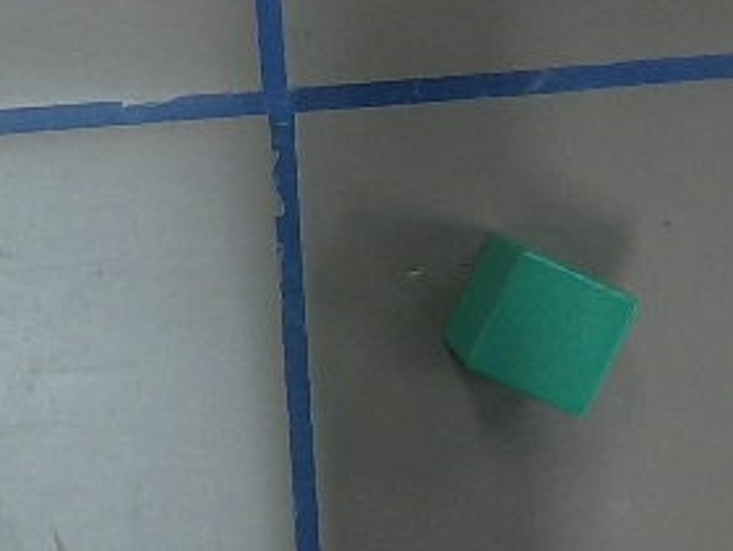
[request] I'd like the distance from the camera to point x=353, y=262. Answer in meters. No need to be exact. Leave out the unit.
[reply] 0.50
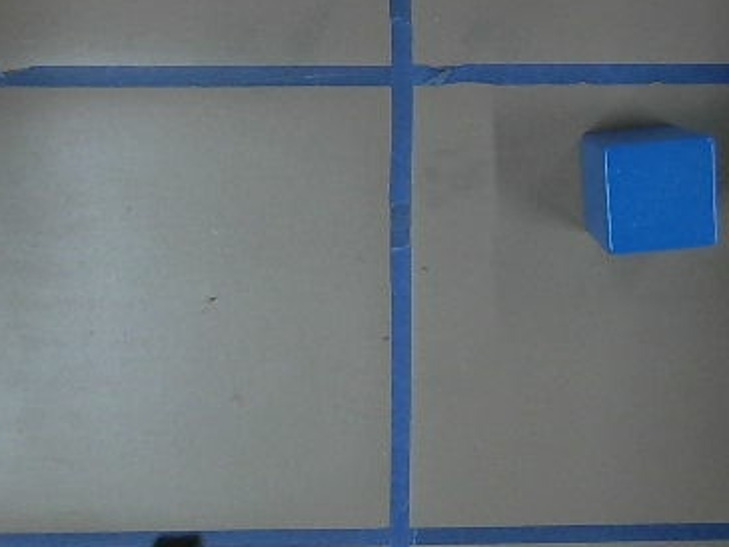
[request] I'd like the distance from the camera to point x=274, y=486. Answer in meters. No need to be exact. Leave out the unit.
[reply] 0.49
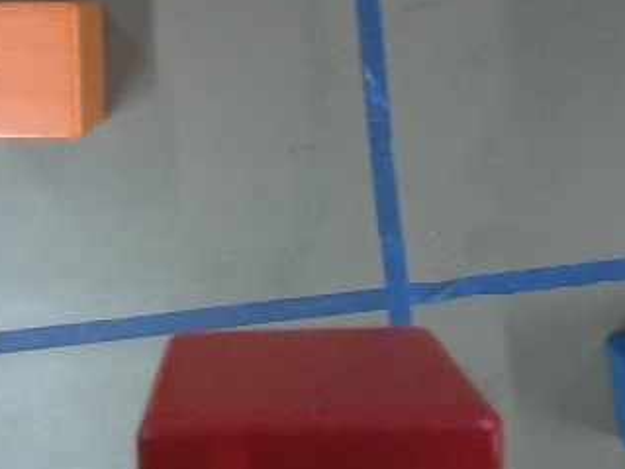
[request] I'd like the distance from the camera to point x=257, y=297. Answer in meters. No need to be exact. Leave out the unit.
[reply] 0.39
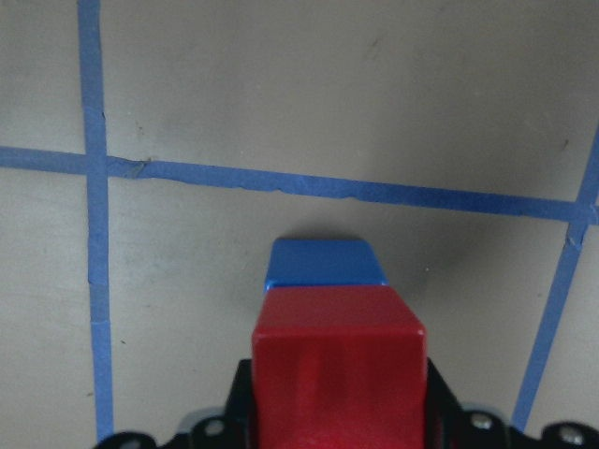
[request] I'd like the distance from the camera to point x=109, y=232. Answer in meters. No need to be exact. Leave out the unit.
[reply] 0.22
